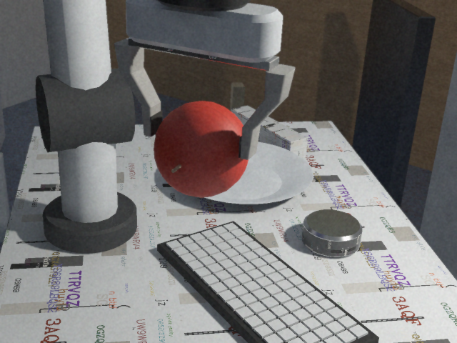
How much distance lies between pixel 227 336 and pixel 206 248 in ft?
0.54

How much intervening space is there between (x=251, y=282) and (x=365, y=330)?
155 millimetres

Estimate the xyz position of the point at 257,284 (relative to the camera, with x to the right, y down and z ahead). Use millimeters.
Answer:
(37, 144, 835)

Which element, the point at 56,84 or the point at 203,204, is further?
the point at 203,204

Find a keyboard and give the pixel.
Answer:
[259, 289]

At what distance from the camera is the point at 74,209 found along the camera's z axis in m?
0.90

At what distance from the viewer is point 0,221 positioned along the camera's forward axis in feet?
8.39

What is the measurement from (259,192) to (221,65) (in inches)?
113.67

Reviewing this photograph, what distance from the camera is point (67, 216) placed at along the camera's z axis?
36.14 inches

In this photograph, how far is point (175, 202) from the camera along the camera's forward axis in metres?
1.04

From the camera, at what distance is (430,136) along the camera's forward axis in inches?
130.61

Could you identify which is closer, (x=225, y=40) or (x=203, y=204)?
(x=225, y=40)

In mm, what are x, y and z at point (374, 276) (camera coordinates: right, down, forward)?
(198, 143, 886)

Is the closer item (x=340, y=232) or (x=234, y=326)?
(x=234, y=326)

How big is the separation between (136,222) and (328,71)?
8.885 feet

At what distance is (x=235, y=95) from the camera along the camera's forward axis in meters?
2.70

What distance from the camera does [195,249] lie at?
89.5 centimetres

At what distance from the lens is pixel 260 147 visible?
120.4 centimetres
